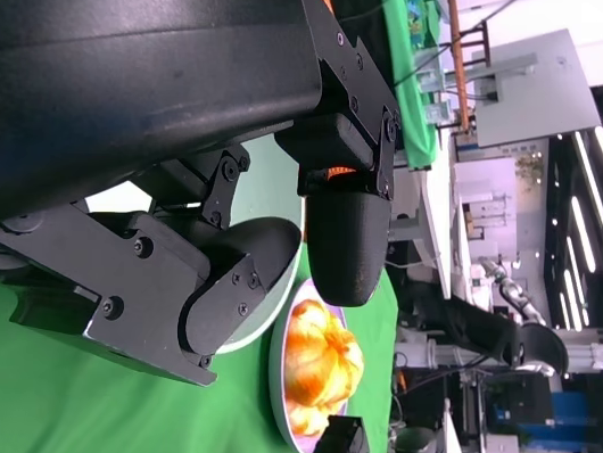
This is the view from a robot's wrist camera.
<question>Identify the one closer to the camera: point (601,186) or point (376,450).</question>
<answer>point (376,450)</answer>
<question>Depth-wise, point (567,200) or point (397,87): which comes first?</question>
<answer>point (397,87)</answer>
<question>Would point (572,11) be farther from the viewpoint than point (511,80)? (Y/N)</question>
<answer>Y</answer>
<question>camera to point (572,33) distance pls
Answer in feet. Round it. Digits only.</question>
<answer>7</answer>
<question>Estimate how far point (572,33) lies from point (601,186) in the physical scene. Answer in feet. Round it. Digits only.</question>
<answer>11</answer>
